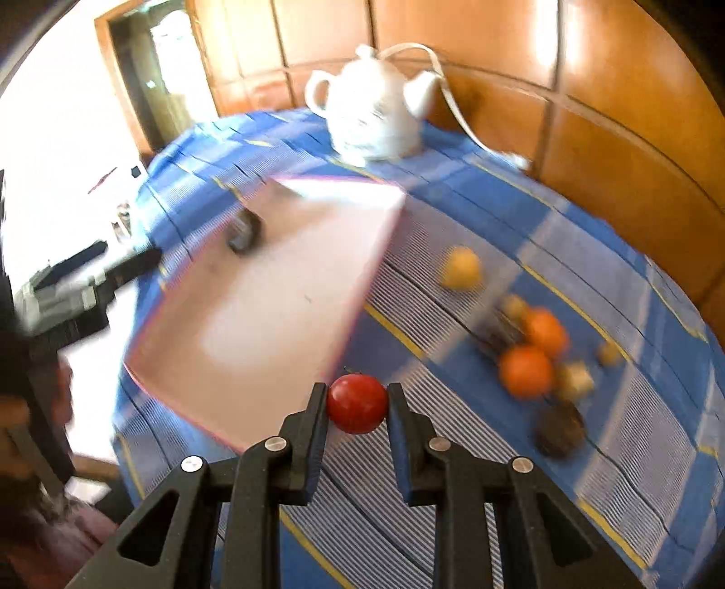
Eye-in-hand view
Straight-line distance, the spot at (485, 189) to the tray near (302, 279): 283 mm.
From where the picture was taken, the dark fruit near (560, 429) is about 147 mm away.
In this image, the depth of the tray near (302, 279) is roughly 262 mm.
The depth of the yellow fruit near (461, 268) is 228 mm.
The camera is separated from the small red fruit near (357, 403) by 106 mm.
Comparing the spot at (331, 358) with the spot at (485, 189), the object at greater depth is the spot at (485, 189).
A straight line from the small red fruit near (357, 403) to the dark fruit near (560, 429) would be 158 mm long.
